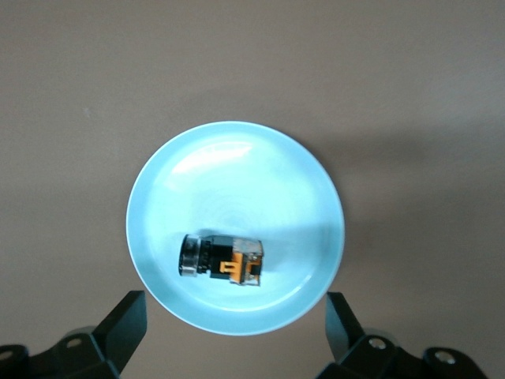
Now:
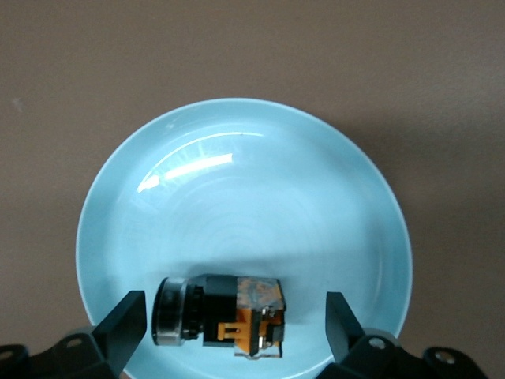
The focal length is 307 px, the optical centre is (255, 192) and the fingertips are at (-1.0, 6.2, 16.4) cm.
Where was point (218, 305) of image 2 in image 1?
[221, 250]
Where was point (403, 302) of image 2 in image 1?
[337, 261]
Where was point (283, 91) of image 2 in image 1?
[270, 118]
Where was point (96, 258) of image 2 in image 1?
[138, 222]
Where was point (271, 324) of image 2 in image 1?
[253, 265]
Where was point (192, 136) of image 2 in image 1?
[208, 143]
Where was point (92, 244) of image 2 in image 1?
[137, 212]
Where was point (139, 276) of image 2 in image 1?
[165, 235]
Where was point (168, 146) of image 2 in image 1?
[192, 148]
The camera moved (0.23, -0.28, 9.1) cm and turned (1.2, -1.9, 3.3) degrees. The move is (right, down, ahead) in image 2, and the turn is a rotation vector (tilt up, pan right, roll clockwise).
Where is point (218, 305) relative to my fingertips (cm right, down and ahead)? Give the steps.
Match in image 1: (221, 250)
Lens distortion: small
Corrected for the turn = (221, 250) rotated by (-1.2, 1.9, -3.3) degrees = (235, 258)
Disparity in y = 258 - 305 = -47 px
Pixels from centre = 258 - 192 = 66 px
Depth = (focal length * move down - pixels from centre * move ahead) / disparity = (307 * (-0.28) - 66 * 9.1) / (-47) = (-85.96 - 600.6) / (-47) = -686.56 / (-47) = 14.6 cm
Right of the camera = (x - centre x) * depth / focal length = (218 - 255) * 14.6 / 307 = -1.8 cm
Down from the camera = (y - centre y) * depth / focal length = (305 - 192) * 14.6 / 307 = 5.4 cm
Offset = (right, down, depth) - fingertips = (-1.8, 5.4, 14.6) - (-1.0, 6.2, 16.4) = (-0.8, -0.8, -1.8) cm
Is that point where the fingertips would close? maybe
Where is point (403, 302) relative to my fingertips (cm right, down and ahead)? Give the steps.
Match in image 1: (337, 261)
Lens distortion: small
Corrected for the turn = (337, 261) rotated by (-1.2, 1.9, -3.3) degrees = (353, 263)
Disparity in x = 353 - 403 = -50 px
Pixels from centre = 353 - 255 = 98 px
Depth = (focal length * move right - pixels from centre * move ahead) / disparity = (307 * 0.23 - 98 * 9.1) / (-50) = (70.61 - 891.8) / (-50) = -821.19 / (-50) = 16.4 cm
Right of the camera = (x - centre x) * depth / focal length = (403 - 255) * 16.4 / 307 = 7.9 cm
Down from the camera = (y - centre y) * depth / focal length = (302 - 192) * 16.4 / 307 = 5.9 cm
Offset = (right, down, depth) - fingertips = (7.9, 5.9, 16.4) - (-1.0, 6.2, 16.4) = (8.9, -0.3, 0.0) cm
Is that point where the fingertips would close? no
